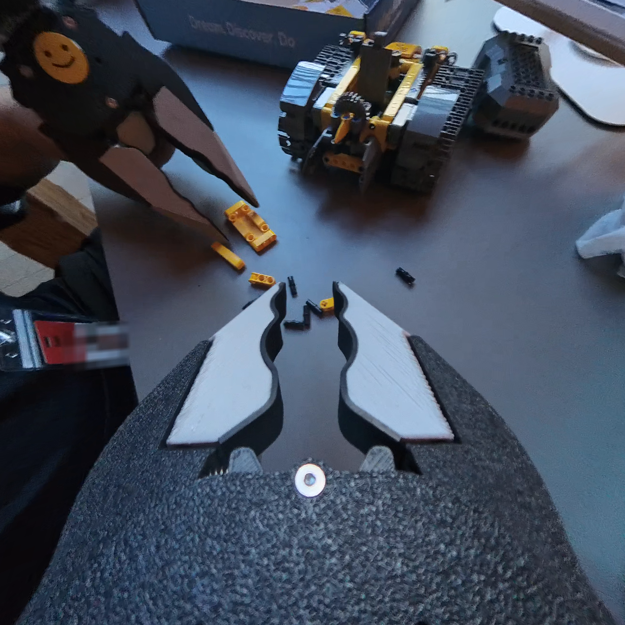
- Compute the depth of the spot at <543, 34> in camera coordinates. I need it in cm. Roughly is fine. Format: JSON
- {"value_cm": 29}
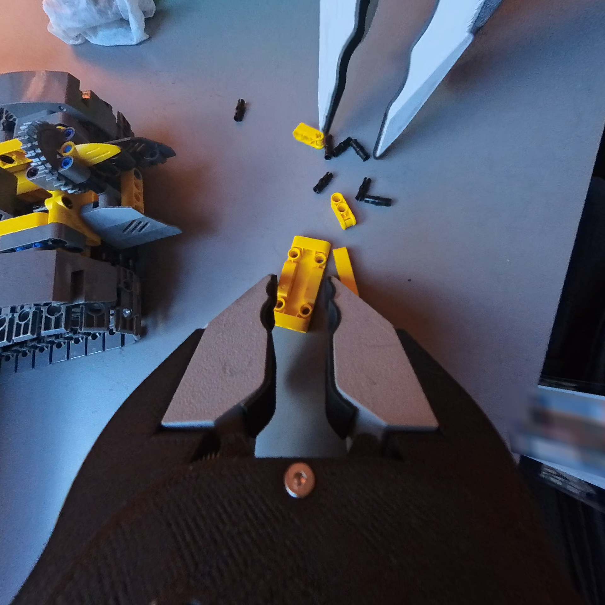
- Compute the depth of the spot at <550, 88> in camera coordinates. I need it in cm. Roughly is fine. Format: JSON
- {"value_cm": 17}
